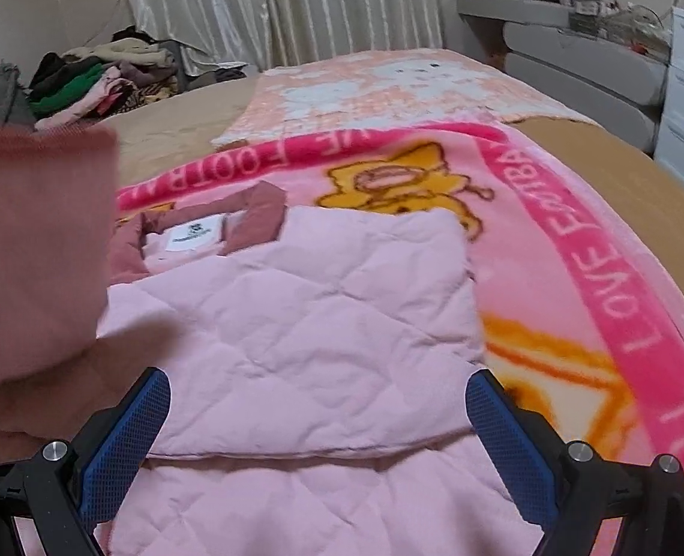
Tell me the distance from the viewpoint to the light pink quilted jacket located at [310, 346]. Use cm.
22.4 cm.
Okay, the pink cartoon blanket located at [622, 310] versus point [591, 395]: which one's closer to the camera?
Point [591, 395].
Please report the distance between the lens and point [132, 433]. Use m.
0.080 m.
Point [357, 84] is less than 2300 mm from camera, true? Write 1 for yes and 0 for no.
1
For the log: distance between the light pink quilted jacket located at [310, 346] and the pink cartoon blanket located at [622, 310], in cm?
26.5 cm.
